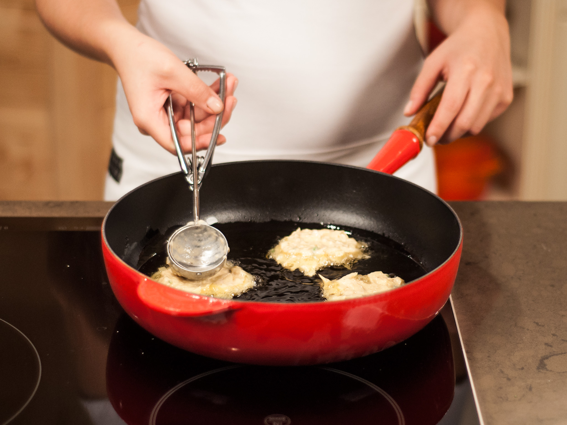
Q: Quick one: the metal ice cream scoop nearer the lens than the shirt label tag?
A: Yes
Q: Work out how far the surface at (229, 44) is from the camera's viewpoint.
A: About 827 mm
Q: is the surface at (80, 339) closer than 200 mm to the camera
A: No
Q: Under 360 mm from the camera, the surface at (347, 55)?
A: No
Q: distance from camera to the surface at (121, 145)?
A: About 904 mm
